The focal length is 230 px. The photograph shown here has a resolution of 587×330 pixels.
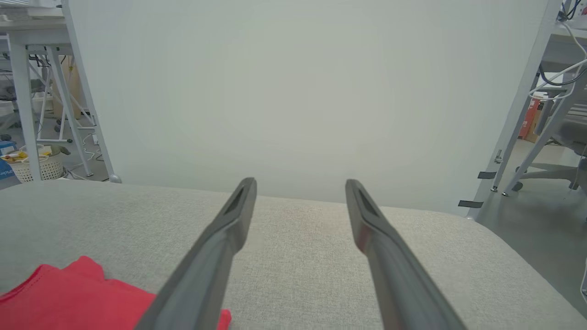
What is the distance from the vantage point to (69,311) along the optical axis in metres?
0.20

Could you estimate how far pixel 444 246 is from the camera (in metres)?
0.36

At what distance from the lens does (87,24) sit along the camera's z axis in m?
0.60

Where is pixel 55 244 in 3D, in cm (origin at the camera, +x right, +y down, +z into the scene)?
(-34.5, 11.7, 31.1)

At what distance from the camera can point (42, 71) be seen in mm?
1988

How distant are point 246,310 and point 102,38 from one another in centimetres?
79.9

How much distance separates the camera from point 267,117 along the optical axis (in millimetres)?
627

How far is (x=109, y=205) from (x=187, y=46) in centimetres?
42.9

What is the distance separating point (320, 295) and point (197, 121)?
1.919 feet

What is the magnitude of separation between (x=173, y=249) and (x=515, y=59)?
77.7 cm

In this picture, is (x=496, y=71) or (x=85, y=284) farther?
(x=496, y=71)

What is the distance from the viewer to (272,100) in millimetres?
605

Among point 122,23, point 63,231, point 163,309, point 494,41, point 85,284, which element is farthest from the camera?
point 122,23

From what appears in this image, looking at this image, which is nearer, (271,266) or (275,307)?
(275,307)

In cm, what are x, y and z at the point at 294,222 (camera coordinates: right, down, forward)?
(0.4, 10.2, 39.4)

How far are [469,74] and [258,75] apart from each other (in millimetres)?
507

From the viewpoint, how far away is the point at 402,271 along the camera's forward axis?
64 mm

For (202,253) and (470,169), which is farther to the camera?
(470,169)

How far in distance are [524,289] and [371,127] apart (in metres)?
0.42

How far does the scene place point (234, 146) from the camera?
67.9 cm

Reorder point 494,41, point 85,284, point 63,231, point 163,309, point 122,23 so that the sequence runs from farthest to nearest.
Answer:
point 122,23
point 494,41
point 63,231
point 85,284
point 163,309

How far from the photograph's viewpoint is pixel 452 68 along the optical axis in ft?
1.67

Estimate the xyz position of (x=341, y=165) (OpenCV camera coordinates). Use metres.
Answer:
(0.141, 0.002, 0.649)
